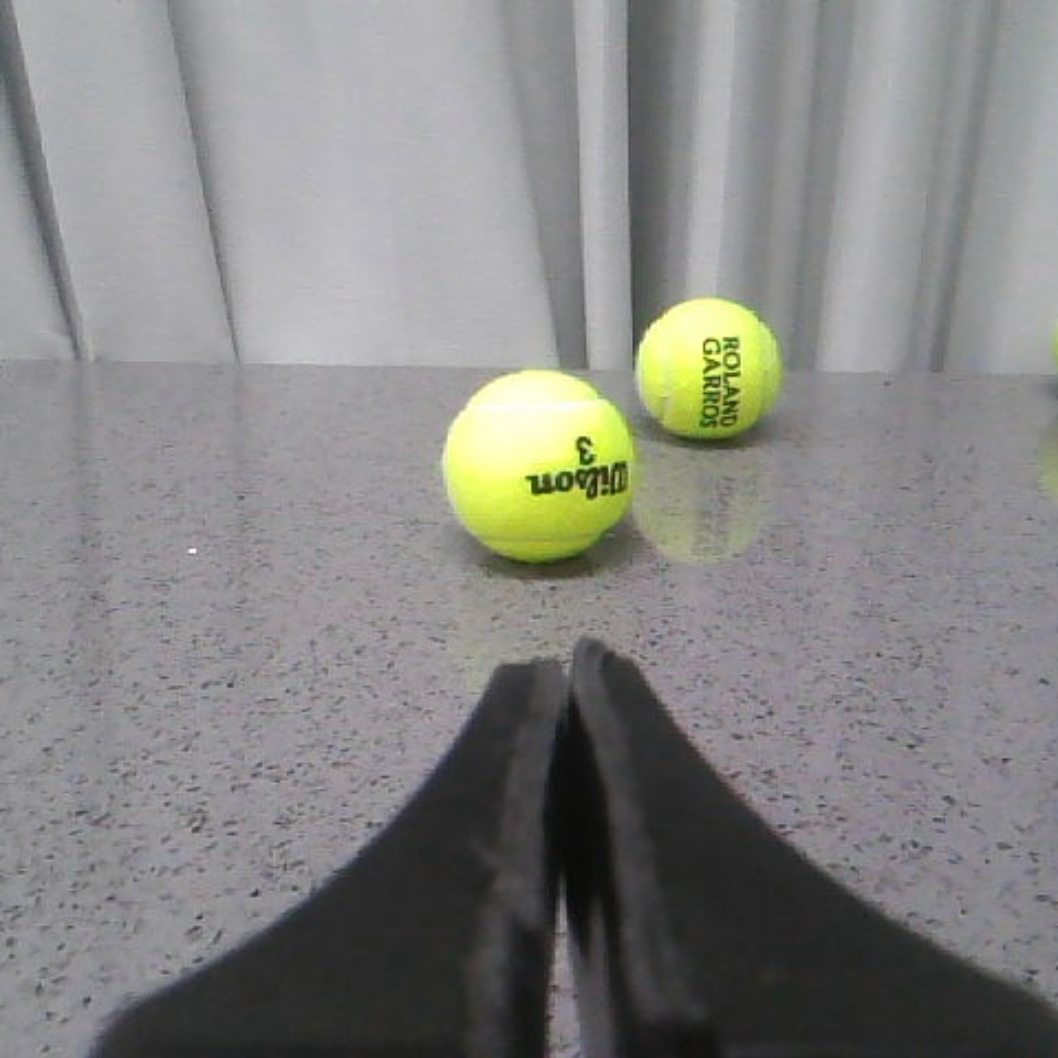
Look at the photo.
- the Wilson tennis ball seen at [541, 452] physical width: 65 mm
